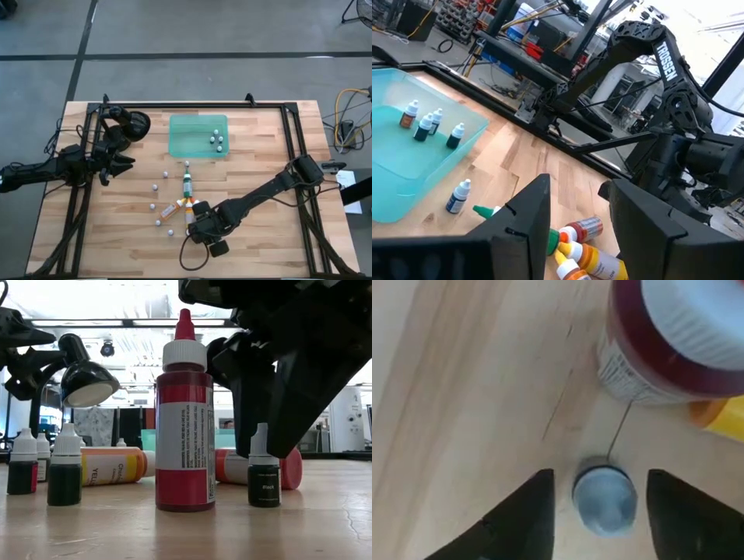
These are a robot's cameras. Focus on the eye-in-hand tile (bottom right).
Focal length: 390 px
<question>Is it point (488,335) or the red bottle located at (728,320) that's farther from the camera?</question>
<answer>Looks like point (488,335).</answer>
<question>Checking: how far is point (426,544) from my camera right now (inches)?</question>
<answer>5.5 in from the camera.</answer>
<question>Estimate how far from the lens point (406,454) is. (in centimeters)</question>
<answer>About 14.0 cm.</answer>
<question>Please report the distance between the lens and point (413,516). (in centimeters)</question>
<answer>Maybe 14.0 cm.</answer>
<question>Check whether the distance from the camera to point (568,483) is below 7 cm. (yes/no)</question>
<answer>no</answer>
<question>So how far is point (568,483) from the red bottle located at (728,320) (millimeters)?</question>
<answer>Around 100 mm, point to point.</answer>
